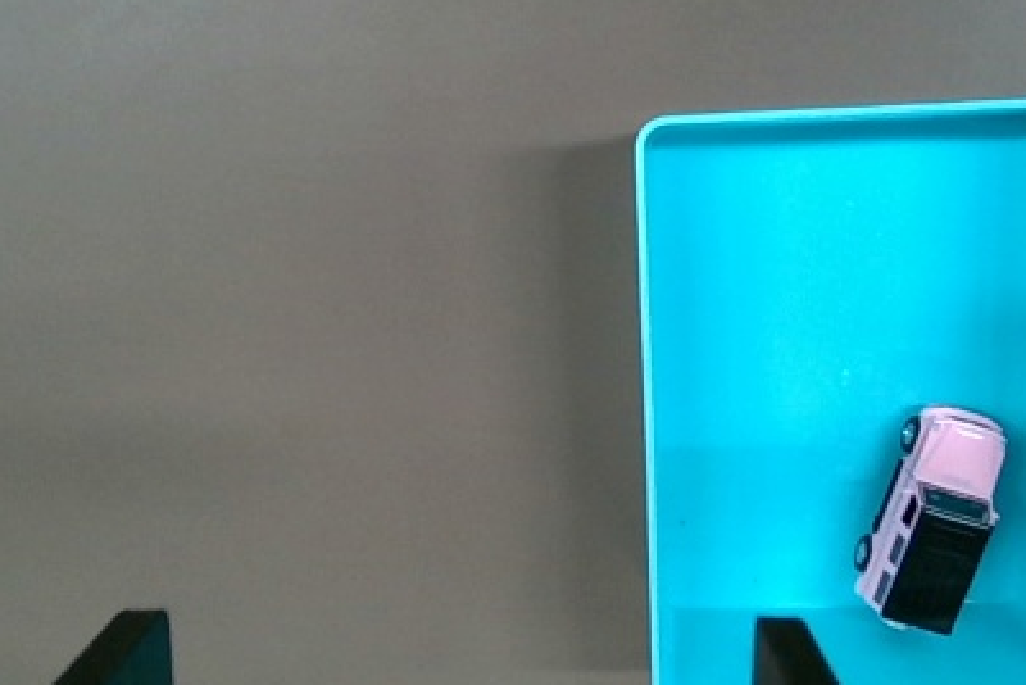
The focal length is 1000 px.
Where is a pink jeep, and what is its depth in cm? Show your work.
Position in the image: (922, 550)
Opposite edges: (892, 621), (974, 413)
Apparent size = √((974 − 892)² + (621 − 413)²) = 224 px
True size ≈ 12.5 cm
Depth = focal length × true size / apparent size = 1000 × 12.5 / 224 = 55.8 cm
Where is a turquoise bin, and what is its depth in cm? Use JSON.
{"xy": [852, 268], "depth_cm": 56.9}
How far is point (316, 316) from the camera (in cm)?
59.8
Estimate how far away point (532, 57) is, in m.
0.560
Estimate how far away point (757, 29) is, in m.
0.549
